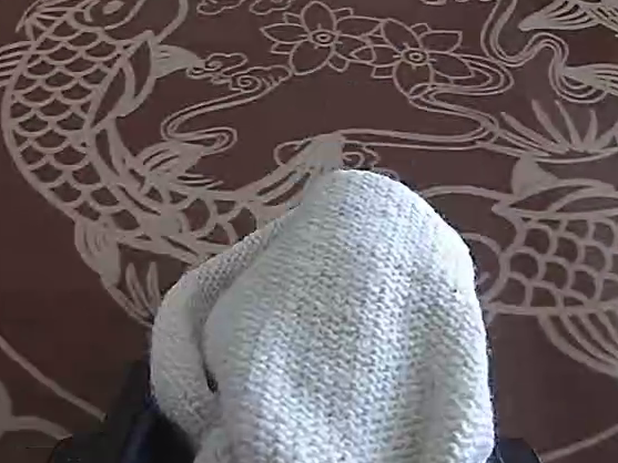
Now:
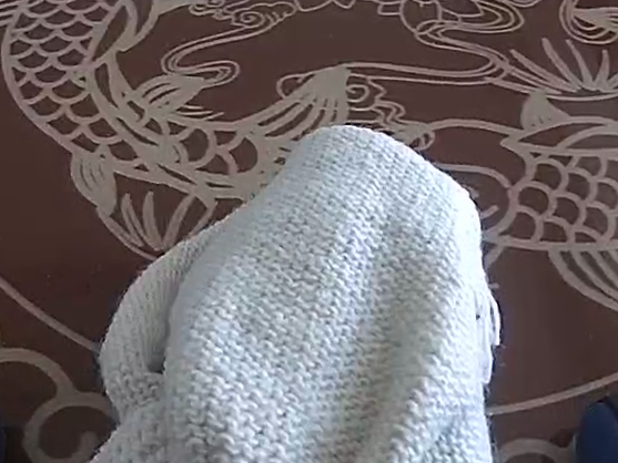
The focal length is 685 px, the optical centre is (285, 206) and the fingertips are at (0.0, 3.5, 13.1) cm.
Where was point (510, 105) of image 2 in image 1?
[501, 170]
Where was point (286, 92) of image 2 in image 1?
[284, 160]
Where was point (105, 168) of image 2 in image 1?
[109, 238]
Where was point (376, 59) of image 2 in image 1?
[371, 124]
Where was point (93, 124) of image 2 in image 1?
[95, 192]
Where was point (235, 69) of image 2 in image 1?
[233, 136]
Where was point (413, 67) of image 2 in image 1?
[406, 132]
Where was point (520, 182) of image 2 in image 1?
[511, 247]
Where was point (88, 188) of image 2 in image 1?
[92, 258]
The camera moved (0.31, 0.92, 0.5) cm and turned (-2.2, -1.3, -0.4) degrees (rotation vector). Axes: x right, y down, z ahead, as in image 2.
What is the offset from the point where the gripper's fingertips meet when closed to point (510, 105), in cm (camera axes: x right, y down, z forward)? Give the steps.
Match in image 1: (501, 170)
Lens distortion: small
Corrected for the turn = (501, 170) rotated by (2.2, 1.3, 0.4) degrees = (519, 145)
Parallax in y = 145 - 105 = 40 px
Pixels from centre = 145 - 206 = -61 px
Depth = (focal length × move down - pixels from centre × move ahead) / parallax = (685 × 0.92 - (-61) × 0.5) / 40 = (630.2 - (-30.5)) / 40 = 660.7 / 40 = 16.5 cm
Right of the camera ≈ 5.7 cm
Down from the camera ≈ -2.6 cm
From the fingertips = (right, down, depth) - fingertips = (5.7, -2.6, 16.5) - (0.0, 3.5, 13.1) = (5.7, -6.1, 3.4) cm
If I closed now, would that point be between the fingertips? no
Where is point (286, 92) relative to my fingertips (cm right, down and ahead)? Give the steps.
Match in image 1: (284, 160)
Lens distortion: small
Corrected for the turn = (284, 160) rotated by (2.2, 1.3, 0.4) degrees = (300, 134)
Parallax in y = 134 - 92 = 42 px
Pixels from centre = 134 - 206 = -72 px
Depth = (focal length × move down - pixels from centre × move ahead) / parallax = (685 × 0.92 - (-72) × 0.5) / 42 = (630.2 - (-36)) / 42 = 666.2 / 42 = 15.9 cm
Right of the camera = (x - centre x) × depth / focal length = (286 - 285) × 15.9 / 685 = 0.0 cm
Down from the camera = (y - centre y) × depth / focal length = (92 - 206) × 15.9 / 685 = -2.6 cm
From the fingertips = (right, down, depth) - fingertips = (0.0, -2.6, 15.9) - (0.0, 3.5, 13.1) = (0.0, -6.1, 2.8) cm
If I closed now, would that point be between the fingertips? no
